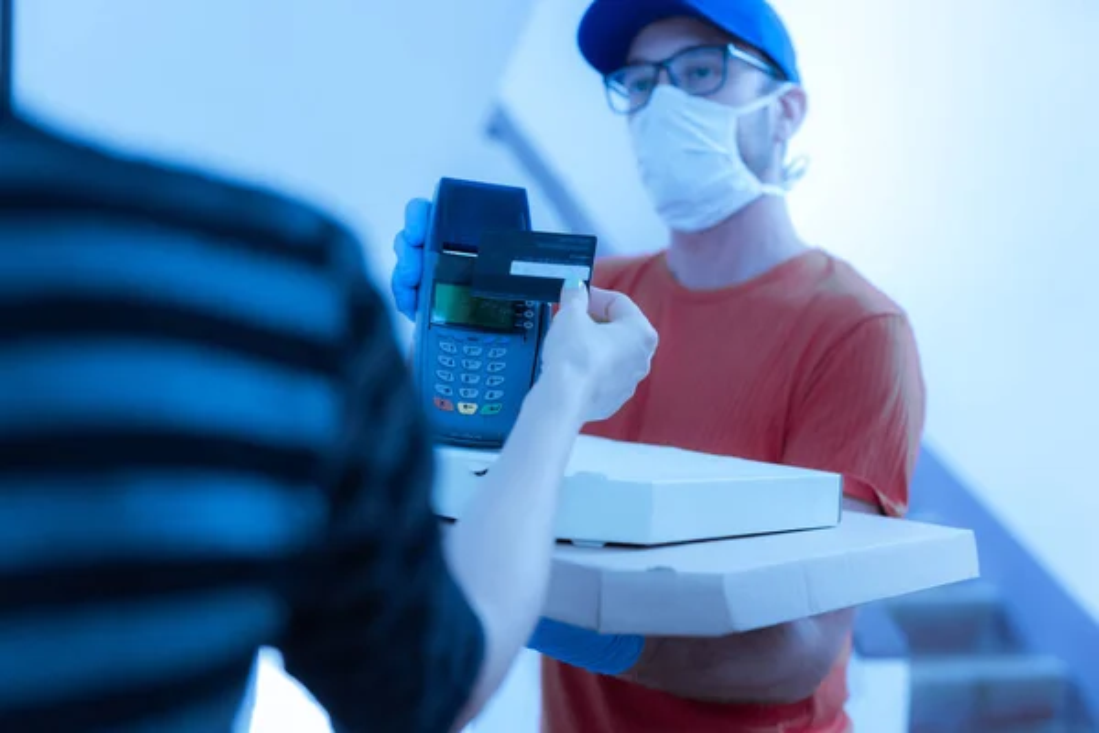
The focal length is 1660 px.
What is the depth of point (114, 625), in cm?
73.5
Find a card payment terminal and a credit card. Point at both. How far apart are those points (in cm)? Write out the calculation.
Card payment terminal: pixel (475, 321), depth ≈ 117.5 cm
Credit card: pixel (530, 264), depth ≈ 109.8 cm
Offset across the image ≈ 5.3 cm
Depth offset = 117.5 - 109.8 = 7.7 cm
Straight-line distance = sqrt(offset across the image^2 + depth offset^2) = sqrt(5.3^2 + 7.7^2) = 9.3 cm
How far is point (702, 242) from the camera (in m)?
1.695
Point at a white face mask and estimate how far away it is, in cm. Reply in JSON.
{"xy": [696, 158], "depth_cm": 169.3}
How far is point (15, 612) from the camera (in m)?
0.724
